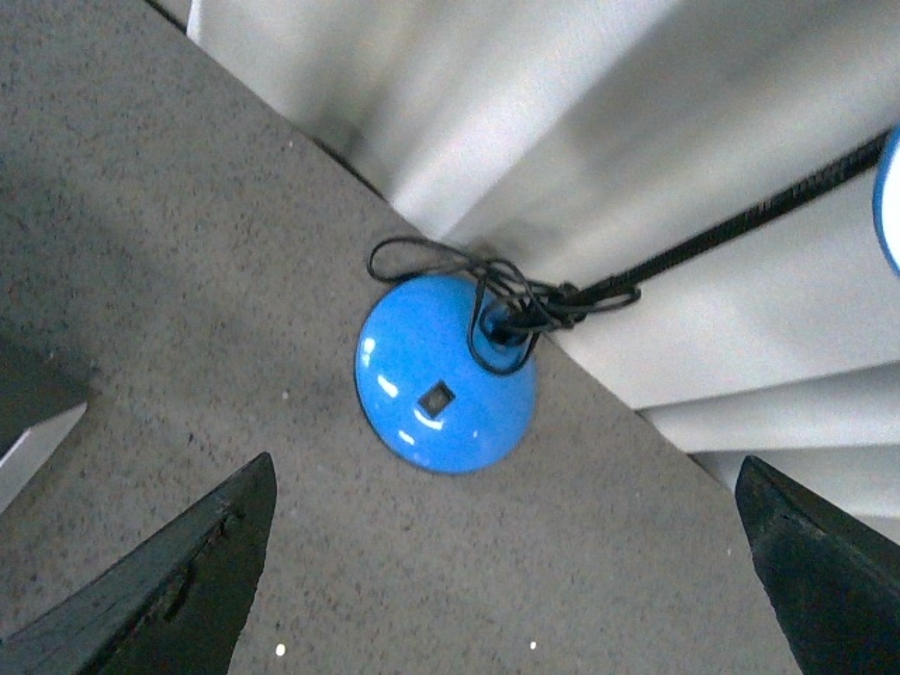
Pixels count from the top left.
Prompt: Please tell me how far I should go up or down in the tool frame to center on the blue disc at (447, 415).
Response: down: 0.145 m

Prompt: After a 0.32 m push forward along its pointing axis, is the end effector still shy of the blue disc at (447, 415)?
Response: no

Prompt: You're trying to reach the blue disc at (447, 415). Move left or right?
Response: left

